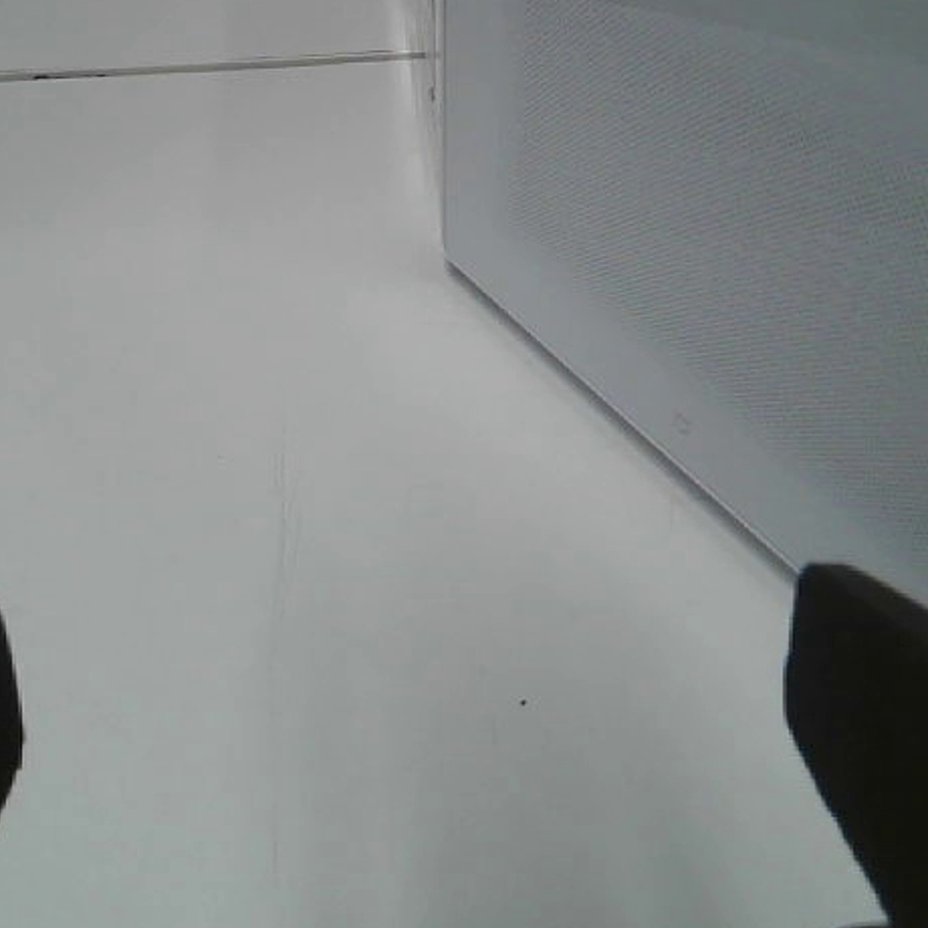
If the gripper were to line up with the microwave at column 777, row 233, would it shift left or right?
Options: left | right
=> right
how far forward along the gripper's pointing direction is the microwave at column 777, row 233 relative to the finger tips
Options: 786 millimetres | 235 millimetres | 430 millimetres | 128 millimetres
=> 235 millimetres
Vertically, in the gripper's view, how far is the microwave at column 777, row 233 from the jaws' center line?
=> 8 millimetres up
